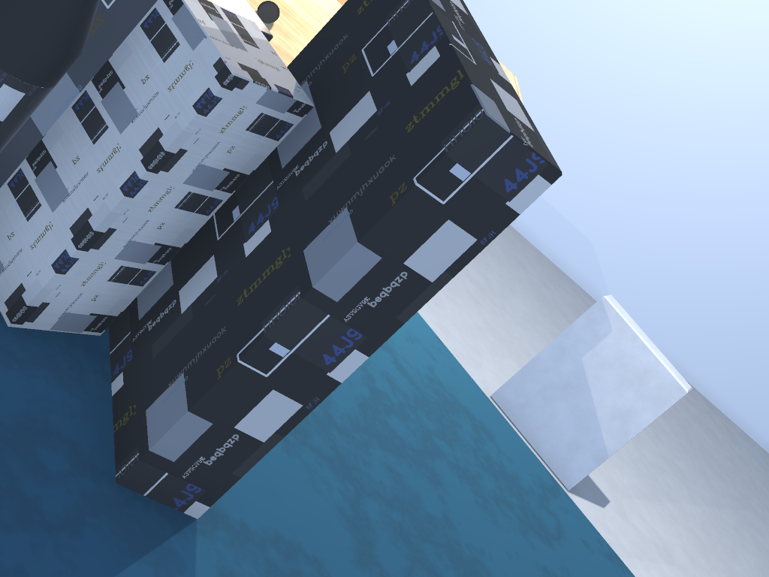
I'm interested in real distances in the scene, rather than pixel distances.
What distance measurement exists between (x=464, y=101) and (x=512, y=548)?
1.537ft

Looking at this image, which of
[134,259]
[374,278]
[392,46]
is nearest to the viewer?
[374,278]

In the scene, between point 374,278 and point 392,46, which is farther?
point 392,46

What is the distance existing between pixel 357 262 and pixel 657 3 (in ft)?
11.152

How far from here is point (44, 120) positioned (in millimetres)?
754

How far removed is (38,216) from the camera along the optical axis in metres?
0.677

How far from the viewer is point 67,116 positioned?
0.673 meters

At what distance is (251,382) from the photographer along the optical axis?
62.9 cm

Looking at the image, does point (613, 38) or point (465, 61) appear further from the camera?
point (613, 38)

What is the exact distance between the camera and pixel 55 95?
75.1 centimetres

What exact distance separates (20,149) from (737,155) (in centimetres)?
351.8

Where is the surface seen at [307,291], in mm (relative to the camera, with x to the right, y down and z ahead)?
(-37, 2, 601)

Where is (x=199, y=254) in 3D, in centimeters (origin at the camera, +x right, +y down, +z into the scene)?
(-10.5, -1.9, 70.8)

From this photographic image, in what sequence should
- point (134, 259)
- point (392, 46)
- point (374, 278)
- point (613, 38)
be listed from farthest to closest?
point (613, 38) > point (134, 259) > point (392, 46) > point (374, 278)

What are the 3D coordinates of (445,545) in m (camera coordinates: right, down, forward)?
(0.043, 0.180, 0.870)

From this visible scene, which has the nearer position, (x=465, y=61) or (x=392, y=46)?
(x=465, y=61)

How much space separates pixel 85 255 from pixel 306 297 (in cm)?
14.0

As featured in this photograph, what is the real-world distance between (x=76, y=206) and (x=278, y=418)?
0.156 meters

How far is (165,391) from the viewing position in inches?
26.00

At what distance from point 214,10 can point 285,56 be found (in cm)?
91.5

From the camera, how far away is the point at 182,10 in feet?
2.088

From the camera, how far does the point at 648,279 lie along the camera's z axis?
4.195 m

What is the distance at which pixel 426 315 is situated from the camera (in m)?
2.965
